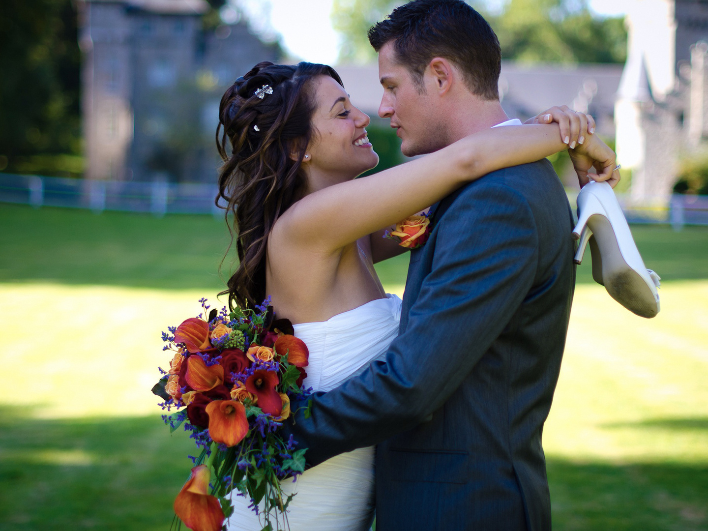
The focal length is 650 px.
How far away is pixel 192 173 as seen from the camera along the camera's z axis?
1569 inches

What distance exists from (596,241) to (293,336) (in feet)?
3.51

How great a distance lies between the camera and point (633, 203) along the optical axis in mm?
31921

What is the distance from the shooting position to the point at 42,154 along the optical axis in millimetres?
48776

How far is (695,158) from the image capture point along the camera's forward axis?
33.8 metres

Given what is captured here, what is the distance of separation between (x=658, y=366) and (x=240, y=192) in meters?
7.34

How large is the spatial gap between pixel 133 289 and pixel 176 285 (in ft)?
2.78

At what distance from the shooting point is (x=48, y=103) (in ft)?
142

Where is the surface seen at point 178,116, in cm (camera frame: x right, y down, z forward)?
(-1048, -886, 3832)

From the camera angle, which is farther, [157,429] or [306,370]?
[157,429]

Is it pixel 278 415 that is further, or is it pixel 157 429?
pixel 157 429

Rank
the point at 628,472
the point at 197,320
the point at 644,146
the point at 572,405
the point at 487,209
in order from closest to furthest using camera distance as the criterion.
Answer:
1. the point at 487,209
2. the point at 197,320
3. the point at 628,472
4. the point at 572,405
5. the point at 644,146

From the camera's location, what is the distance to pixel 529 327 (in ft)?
6.43

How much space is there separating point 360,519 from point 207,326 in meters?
0.96

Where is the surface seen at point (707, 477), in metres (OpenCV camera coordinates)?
(2.80, 1.68, 5.20)

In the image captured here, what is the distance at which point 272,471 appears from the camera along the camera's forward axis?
207 centimetres

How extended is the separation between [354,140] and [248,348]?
1.00m

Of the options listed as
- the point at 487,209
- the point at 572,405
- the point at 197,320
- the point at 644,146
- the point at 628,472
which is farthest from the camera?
the point at 644,146

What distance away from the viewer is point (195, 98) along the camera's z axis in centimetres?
3803

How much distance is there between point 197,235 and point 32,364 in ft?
45.4

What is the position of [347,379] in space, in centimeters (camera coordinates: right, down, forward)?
(-2, 35, 201)

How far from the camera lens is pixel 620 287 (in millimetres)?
2098
